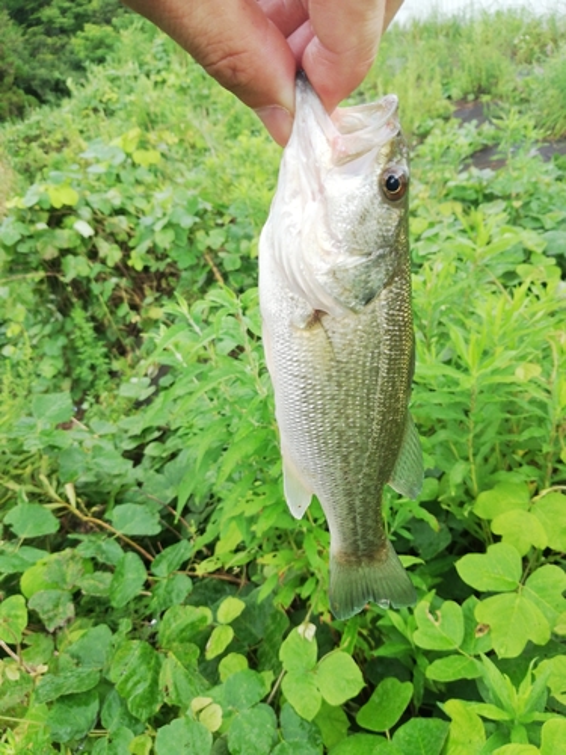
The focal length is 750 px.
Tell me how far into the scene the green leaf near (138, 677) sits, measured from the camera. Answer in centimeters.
Approx. 60.8 centimeters
